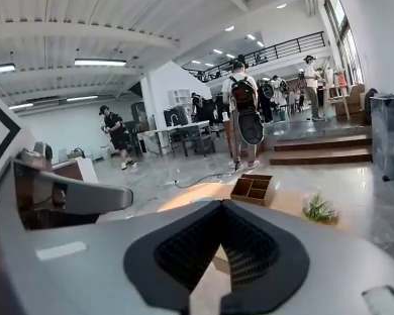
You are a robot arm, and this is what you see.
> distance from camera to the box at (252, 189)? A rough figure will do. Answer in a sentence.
Its depth is about 74 centimeters.
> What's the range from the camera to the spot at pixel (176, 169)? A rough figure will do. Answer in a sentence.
Its depth is about 302 centimeters.
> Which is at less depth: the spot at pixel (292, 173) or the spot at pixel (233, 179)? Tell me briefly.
Looks like the spot at pixel (292, 173).
